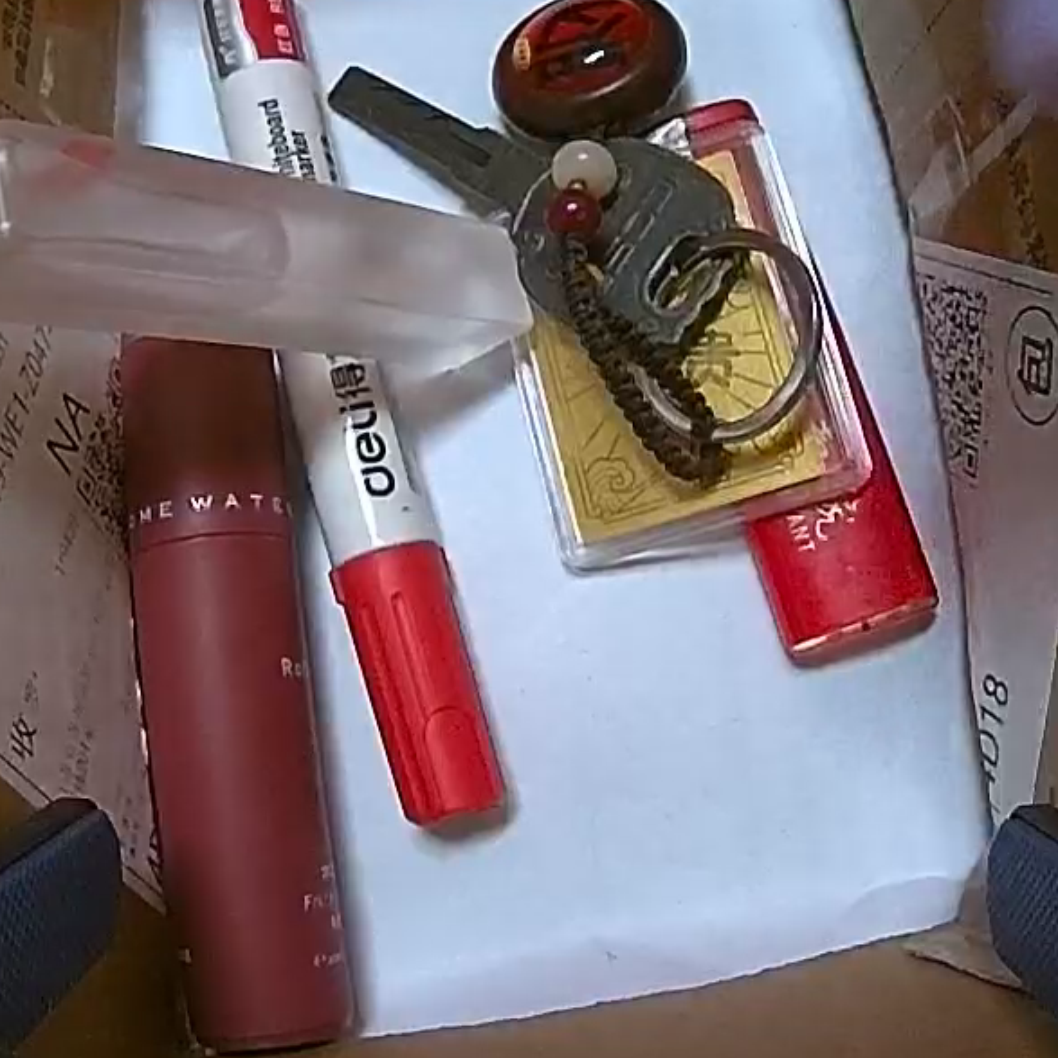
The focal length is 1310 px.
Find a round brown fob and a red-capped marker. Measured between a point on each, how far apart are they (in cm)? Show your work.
Round brown fob: at (586, 67), depth ≈ 20.9 cm
Red-capped marker: at (343, 419), depth ≈ 20.3 cm
Gap in the image plane ≈ 7.0 cm
Depth gap = 20.9 - 20.3 = 0.6 cm
Total distance = √(gap in the image plane² + depth gap²) = √(7.0² + 0.6²) = 7.0 cm
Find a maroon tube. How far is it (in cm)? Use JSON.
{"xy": [235, 689], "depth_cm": 19.2}
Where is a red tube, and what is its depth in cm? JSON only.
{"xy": [839, 527], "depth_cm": 20.0}
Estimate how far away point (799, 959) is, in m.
0.20
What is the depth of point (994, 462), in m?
0.19
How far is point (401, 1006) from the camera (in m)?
0.19
